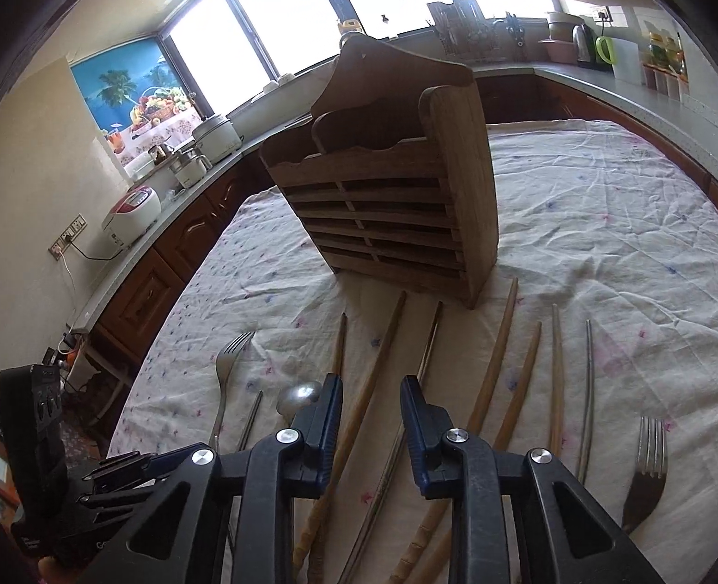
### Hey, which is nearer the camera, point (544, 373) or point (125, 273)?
point (544, 373)

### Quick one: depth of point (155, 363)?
approx. 30.4 cm

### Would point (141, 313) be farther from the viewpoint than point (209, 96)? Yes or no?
no

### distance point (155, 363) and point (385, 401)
approx. 32.6 cm

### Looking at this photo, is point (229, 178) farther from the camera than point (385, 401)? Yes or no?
yes

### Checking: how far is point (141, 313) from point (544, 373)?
approx. 112.0 cm

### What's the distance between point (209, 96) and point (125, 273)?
approx. 183.4 cm

